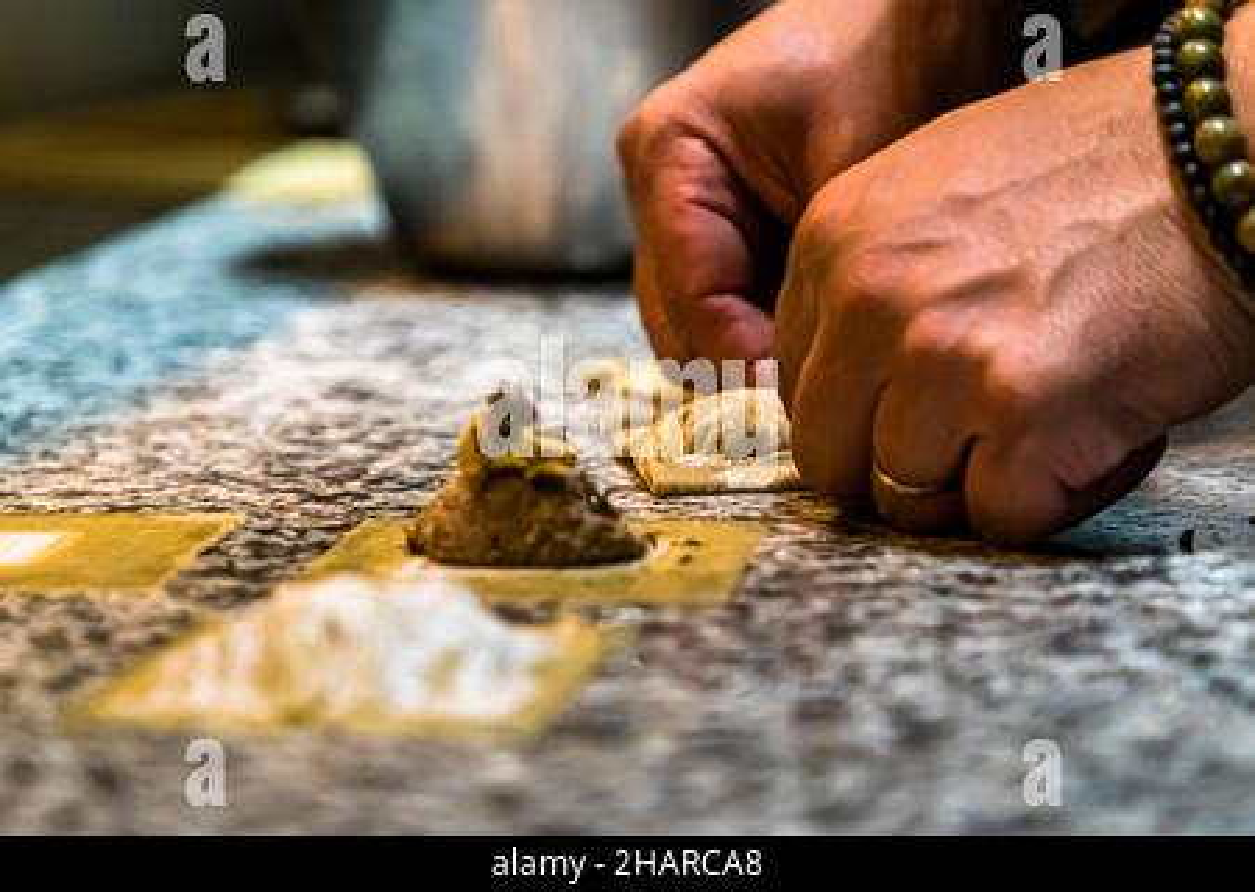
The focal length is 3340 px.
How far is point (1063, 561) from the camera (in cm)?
69.4
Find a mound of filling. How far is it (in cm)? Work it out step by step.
Location: (522, 511)
Opposite edges: (430, 503), (645, 544)
Apparent span = sqrt((645 - 430)**2 + (544 - 503)**2) = 219 px
True span ~ 4.5 cm
Distance = focal length * true span / apparent span = 3340 * 4.5 / 219 = 68.6 cm
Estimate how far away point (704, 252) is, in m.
0.847
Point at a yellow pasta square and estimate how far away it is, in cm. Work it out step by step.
Location: (358, 667)
Opposite edges: (68, 712), (598, 656)
Apparent span = sqrt((598 - 68)**2 + (712 - 656)**2) = 533 px
True span ~ 9.8 cm
Distance = focal length * true span / apparent span = 3340 * 9.8 / 533 = 61.4 cm
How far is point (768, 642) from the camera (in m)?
0.645
